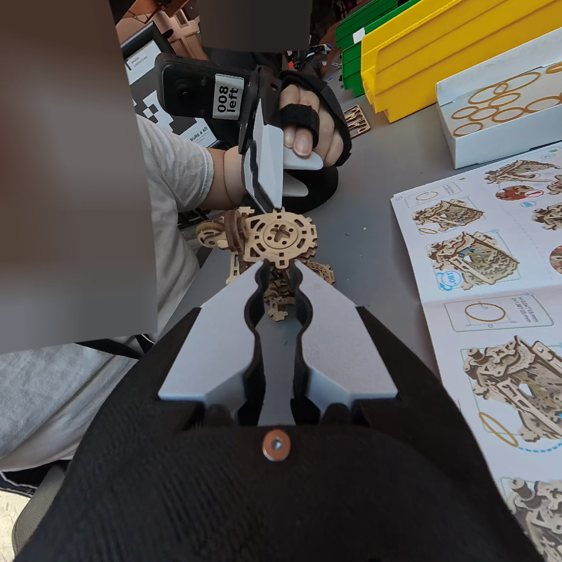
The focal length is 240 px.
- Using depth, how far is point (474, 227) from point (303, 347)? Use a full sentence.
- The real-world distance between point (474, 227) and point (303, 347) is approximately 18.8 centimeters.
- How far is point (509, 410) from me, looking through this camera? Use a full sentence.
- The camera sees point (509, 410) at a depth of 11.7 centimeters.
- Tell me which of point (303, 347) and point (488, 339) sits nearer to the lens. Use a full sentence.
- Of point (303, 347) and point (488, 339), the camera is closer to point (303, 347).
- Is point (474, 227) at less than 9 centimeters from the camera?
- no
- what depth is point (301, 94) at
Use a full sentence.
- The photo places point (301, 94) at a depth of 21.5 centimeters.
